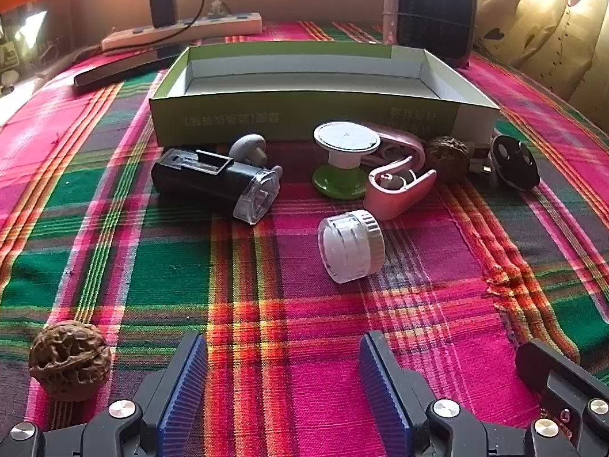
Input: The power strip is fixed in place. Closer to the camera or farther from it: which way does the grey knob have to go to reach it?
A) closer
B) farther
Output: B
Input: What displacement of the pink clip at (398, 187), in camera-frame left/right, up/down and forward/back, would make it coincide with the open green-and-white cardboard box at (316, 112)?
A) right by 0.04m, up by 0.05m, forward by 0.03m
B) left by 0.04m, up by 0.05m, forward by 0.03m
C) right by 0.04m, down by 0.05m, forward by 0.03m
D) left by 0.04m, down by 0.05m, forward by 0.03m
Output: B
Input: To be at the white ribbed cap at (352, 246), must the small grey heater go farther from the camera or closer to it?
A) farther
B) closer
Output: B
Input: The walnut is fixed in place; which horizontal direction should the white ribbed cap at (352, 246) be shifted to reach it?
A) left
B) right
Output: B
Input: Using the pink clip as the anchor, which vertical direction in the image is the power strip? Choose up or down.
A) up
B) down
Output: A
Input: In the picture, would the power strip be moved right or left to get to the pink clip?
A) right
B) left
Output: A
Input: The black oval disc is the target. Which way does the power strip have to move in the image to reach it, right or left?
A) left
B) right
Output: B
